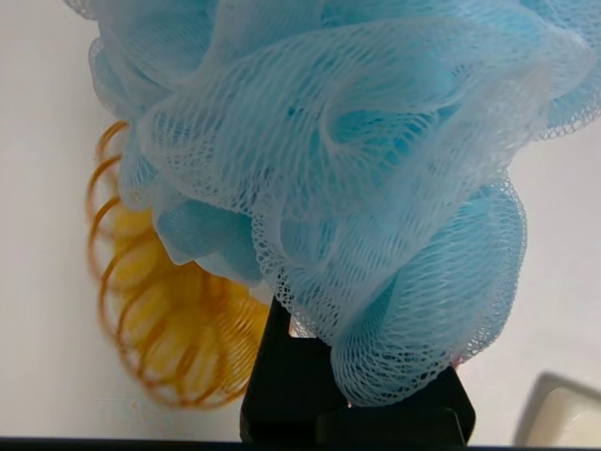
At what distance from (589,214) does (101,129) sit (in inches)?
13.66

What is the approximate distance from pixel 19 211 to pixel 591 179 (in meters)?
0.406

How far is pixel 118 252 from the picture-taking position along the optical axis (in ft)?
0.946

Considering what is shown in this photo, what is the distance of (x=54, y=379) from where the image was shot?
293mm

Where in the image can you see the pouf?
(345,169)

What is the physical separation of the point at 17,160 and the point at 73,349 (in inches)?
5.63

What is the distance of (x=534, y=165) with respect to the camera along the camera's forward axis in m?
0.279

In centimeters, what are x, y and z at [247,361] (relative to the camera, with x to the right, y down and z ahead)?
(-3.7, 9.4, 28.0)

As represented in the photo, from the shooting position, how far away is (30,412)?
0.294m

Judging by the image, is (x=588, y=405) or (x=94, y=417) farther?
(x=94, y=417)

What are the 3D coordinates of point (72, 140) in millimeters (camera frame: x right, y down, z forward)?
(-163, -61, 289)

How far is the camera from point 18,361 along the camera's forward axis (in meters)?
0.294

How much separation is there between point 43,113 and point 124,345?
17.7 cm

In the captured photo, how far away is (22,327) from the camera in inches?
11.55

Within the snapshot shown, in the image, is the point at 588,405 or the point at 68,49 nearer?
the point at 588,405

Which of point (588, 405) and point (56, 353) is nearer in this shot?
point (588, 405)

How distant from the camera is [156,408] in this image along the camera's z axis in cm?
29.1

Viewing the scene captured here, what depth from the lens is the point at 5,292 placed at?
11.55 inches
